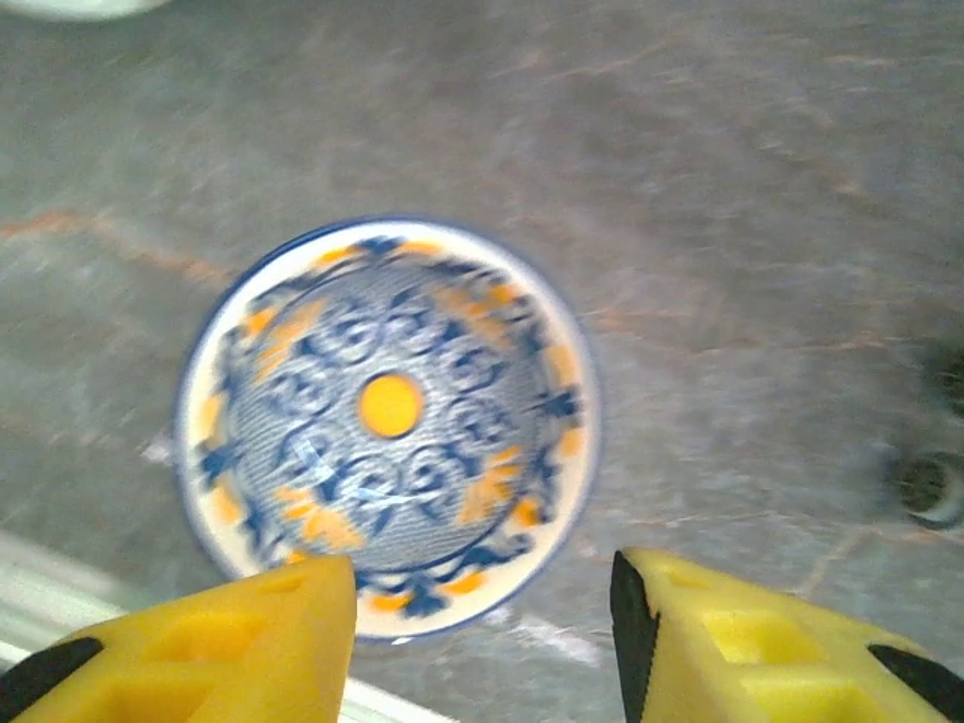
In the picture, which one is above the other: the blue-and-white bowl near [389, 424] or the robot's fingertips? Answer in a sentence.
In the picture, the blue-and-white bowl near [389, 424] is above the robot's fingertips.

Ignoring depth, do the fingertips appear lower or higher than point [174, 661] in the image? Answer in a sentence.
In the image, the fingertips appear higher than point [174, 661].

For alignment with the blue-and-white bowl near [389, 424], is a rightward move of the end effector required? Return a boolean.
false

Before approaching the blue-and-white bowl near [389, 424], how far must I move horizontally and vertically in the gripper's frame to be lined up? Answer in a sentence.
You'd move 3.4 centimetres left and 4.1 centimetres down.

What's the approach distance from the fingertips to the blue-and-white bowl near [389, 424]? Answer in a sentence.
It's 11.3 centimetres.

